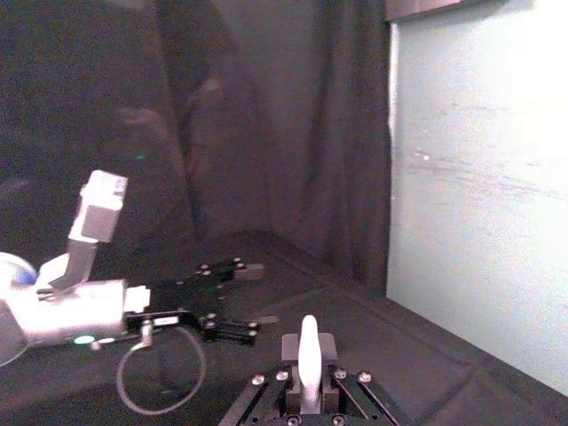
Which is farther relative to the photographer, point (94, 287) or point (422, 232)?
point (422, 232)

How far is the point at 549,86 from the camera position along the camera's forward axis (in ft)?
1.896

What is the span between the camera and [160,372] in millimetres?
432

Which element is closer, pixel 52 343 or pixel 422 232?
pixel 52 343

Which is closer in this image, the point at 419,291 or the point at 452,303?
the point at 452,303

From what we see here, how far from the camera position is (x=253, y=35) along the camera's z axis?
2.431 feet

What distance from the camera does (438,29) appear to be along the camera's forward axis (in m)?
0.712

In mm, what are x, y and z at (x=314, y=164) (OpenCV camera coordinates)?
(77, -121, 869)

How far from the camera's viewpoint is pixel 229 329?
0.347m

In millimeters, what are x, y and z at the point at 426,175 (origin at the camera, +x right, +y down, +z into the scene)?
(332, -89, 810)

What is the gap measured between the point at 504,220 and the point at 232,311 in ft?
1.805

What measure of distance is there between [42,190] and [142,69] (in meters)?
0.310

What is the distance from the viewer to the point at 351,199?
35.57 inches

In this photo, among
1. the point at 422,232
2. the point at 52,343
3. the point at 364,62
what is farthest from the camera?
the point at 422,232

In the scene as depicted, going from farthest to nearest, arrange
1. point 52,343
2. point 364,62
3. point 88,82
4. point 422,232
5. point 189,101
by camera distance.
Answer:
point 422,232
point 364,62
point 189,101
point 88,82
point 52,343

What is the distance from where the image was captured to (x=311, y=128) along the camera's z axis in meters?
0.838

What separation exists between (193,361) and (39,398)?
175mm

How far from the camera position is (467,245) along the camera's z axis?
2.489ft

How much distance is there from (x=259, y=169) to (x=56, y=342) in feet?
1.940

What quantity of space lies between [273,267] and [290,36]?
501 millimetres

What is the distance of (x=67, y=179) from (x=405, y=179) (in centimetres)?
75.4

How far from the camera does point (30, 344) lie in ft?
1.058

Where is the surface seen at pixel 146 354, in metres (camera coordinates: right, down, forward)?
(-0.182, 0.188, 0.462)
